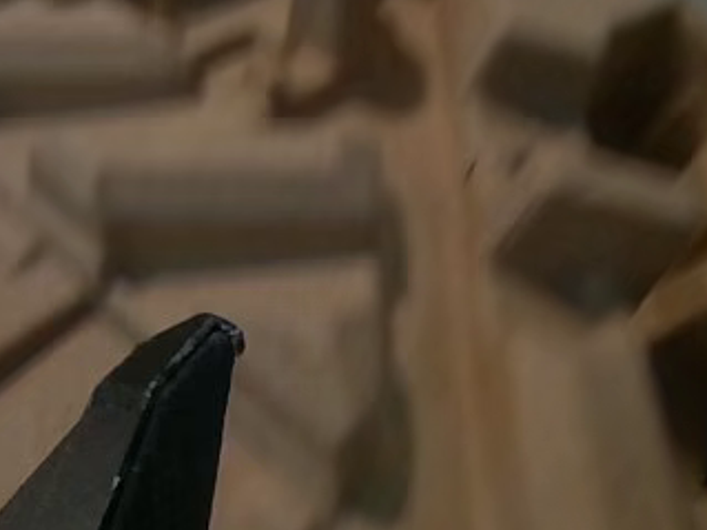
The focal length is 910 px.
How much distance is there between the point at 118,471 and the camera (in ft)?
0.26

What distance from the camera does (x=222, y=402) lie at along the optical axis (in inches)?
4.12

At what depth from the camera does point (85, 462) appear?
82 millimetres

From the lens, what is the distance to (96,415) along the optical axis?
0.09m
